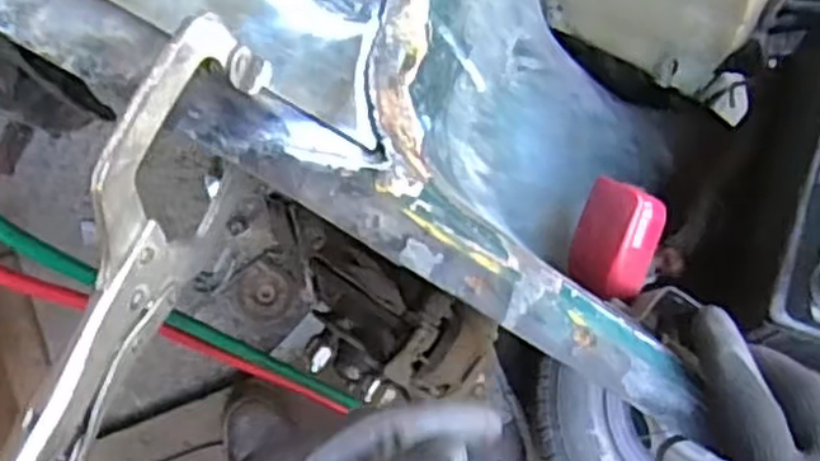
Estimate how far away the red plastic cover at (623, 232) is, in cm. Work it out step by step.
Edge pixels: (635, 185), (601, 299)
Actual size ≈ 6.5 cm
Size in pixels = sqrt((635 - 601)^2 + (299 - 185)^2) = 119 px
Focal length ≈ 870 px
Distance = focal length * actual size / size in pixels = 870 * 6.5 / 119 = 47.5 cm
